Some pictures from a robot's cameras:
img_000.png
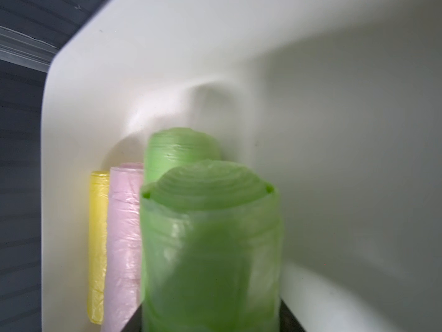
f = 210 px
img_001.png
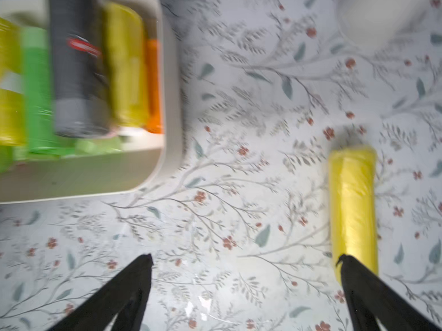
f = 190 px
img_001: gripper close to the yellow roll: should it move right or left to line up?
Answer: right
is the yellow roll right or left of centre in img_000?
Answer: left
